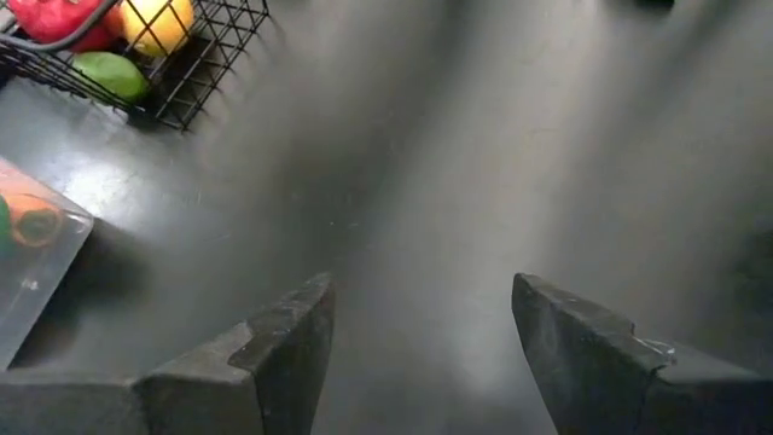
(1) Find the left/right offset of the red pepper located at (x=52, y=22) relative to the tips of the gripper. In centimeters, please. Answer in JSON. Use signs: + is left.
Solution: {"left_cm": 27.5}
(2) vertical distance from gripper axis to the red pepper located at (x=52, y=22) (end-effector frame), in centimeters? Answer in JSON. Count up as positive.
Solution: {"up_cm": 9.8}
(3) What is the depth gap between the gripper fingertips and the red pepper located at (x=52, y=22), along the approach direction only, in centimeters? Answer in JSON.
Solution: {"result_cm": 24.1}
